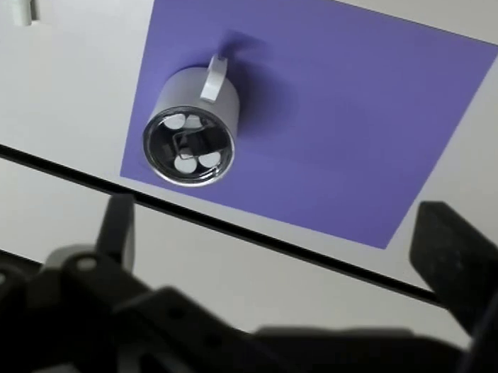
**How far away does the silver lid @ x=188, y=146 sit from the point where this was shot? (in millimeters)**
About 482 mm.

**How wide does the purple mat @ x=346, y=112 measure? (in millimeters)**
About 326 mm.

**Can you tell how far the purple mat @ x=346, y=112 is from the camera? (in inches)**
About 21.1 in.

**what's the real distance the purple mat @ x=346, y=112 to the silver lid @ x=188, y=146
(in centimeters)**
About 17.6 cm.

